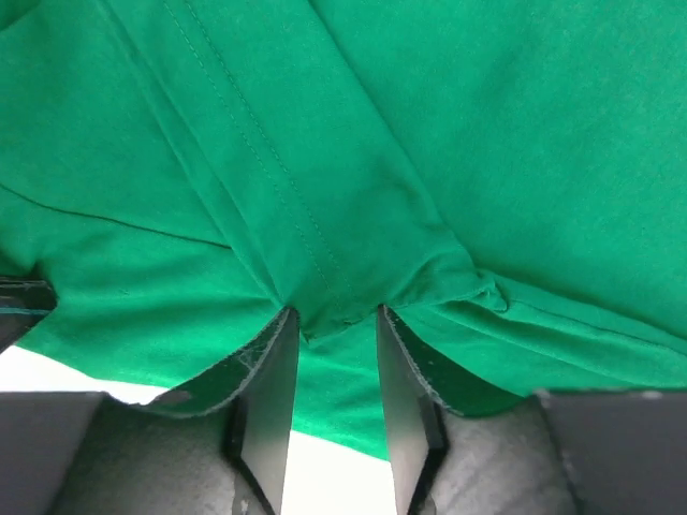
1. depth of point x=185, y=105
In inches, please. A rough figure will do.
5 in, roughly.
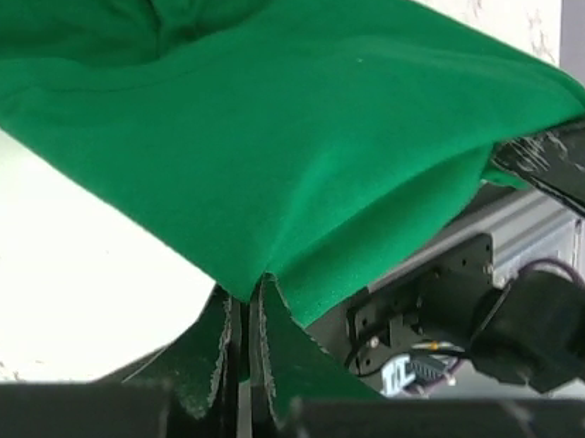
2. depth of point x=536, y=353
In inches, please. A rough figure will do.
16 in, roughly.
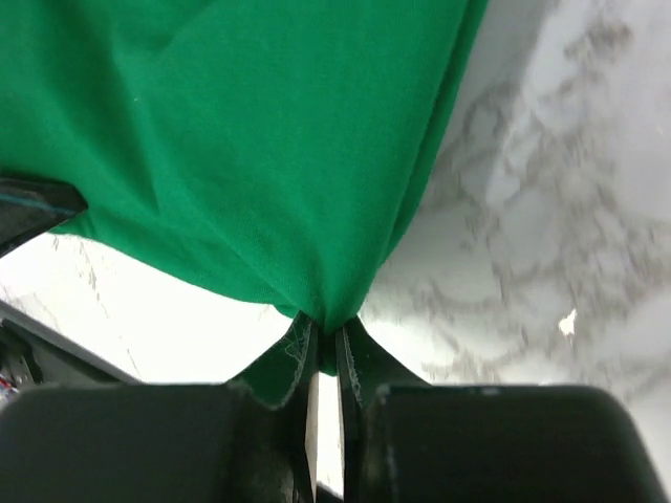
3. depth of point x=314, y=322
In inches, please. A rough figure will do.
5 in, roughly.
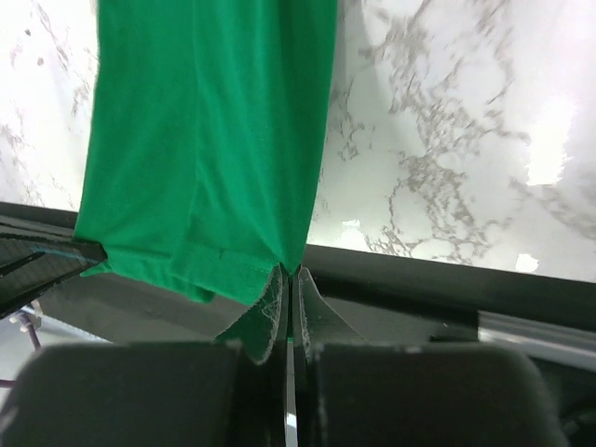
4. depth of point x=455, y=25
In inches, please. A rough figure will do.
7 in, roughly.
